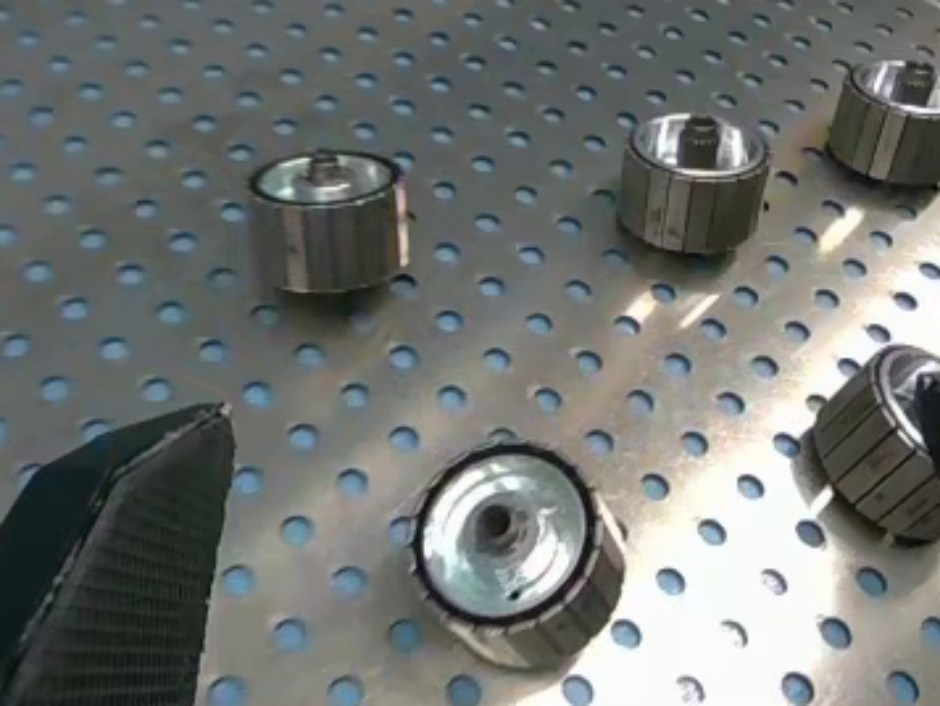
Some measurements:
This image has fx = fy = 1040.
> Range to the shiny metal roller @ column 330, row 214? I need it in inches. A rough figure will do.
about 9 inches
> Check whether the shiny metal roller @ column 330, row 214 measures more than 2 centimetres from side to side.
yes
